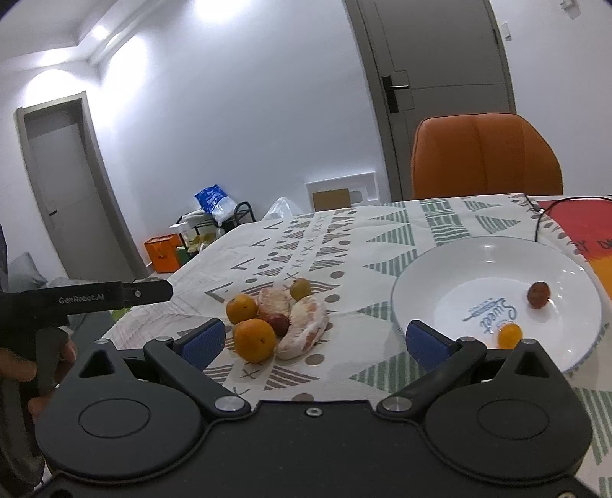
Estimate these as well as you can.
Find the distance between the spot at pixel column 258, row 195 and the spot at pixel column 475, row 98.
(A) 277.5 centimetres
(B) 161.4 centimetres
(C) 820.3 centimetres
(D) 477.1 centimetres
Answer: B
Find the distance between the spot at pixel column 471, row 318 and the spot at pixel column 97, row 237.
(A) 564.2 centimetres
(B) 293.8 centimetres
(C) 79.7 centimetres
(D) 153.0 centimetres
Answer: B
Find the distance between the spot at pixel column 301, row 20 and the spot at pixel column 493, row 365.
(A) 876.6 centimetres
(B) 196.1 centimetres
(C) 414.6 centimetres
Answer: B
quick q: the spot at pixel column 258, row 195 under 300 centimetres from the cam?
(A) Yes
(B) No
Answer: A
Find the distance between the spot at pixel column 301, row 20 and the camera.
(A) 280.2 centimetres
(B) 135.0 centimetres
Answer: B
